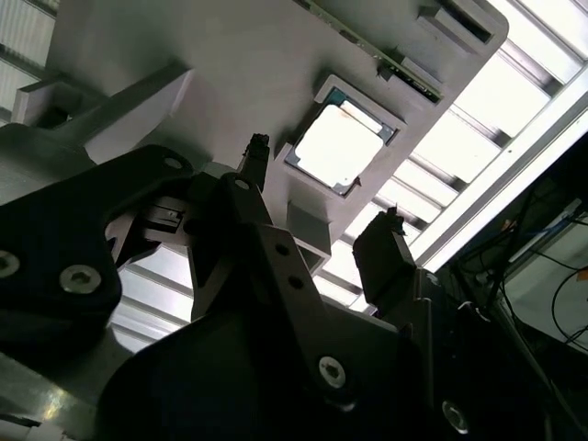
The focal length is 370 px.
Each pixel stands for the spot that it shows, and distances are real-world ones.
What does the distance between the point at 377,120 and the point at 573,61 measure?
0.121 meters

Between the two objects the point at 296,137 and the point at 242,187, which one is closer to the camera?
the point at 242,187

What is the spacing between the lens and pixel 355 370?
67mm

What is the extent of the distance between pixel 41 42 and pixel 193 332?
0.760 feet

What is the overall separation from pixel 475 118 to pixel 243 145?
150 millimetres

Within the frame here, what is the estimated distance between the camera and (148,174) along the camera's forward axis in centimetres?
9.7

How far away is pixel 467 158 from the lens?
0.247 meters

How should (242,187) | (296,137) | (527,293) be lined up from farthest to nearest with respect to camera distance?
(527,293) > (296,137) > (242,187)

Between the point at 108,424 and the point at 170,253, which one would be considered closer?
the point at 108,424

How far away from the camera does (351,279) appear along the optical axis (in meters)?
0.309

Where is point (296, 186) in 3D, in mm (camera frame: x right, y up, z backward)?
(3, 23, -253)

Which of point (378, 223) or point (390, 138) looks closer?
point (378, 223)

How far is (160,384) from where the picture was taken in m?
0.055

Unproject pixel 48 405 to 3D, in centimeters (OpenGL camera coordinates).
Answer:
(-3.7, -2.8, -5.4)

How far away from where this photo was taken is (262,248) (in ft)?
0.280

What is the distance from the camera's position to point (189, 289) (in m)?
0.320

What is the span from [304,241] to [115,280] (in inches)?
6.74

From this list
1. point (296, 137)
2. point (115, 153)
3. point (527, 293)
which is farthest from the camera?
point (527, 293)

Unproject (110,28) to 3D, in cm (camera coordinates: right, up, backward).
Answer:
(-10.2, 10.7, -20.2)

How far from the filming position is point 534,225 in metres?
1.082

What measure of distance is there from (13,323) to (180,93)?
0.188 meters

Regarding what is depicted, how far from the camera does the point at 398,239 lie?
0.137 metres

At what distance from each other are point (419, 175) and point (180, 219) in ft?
0.642
